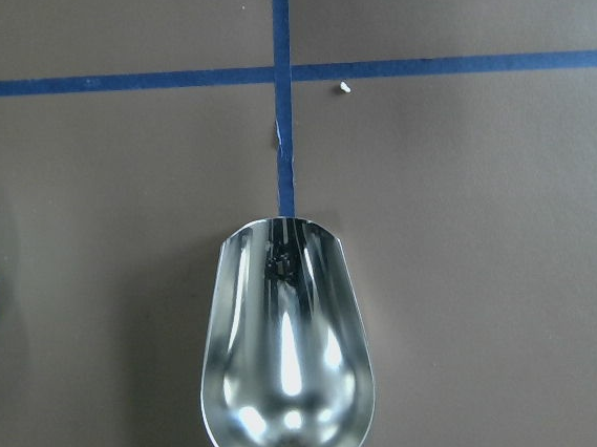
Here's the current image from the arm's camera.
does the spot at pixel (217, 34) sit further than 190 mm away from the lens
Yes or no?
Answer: yes
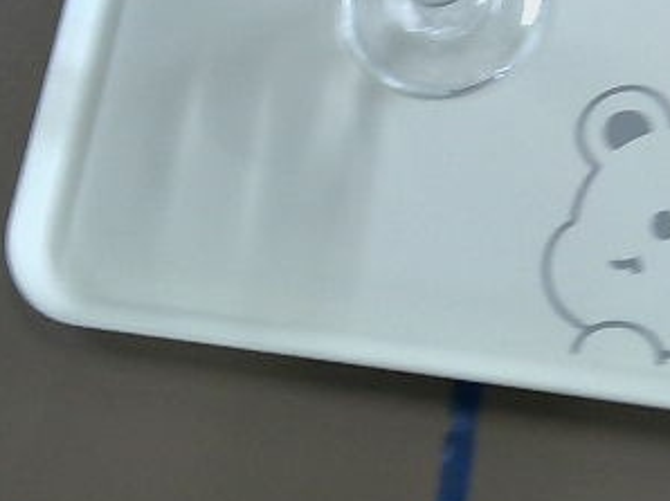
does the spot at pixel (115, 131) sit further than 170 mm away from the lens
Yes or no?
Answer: yes
